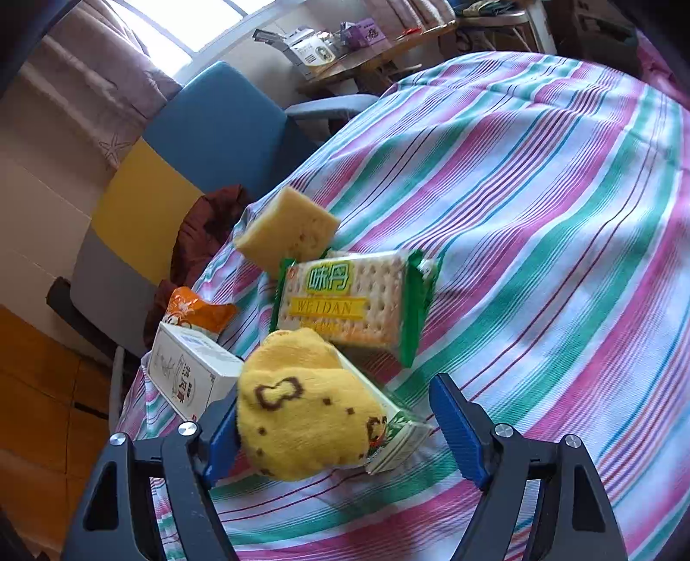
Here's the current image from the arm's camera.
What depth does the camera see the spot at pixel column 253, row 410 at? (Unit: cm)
Around 7.8 cm.
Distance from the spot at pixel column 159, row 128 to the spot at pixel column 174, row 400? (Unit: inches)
Around 34.5 in.
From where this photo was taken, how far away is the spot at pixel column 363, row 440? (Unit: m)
Around 0.078 m.
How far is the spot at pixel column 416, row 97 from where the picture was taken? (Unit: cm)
Around 27.5 cm.
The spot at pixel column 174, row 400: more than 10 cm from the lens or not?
Yes.
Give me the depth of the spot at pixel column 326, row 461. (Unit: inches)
Around 3.0 in.
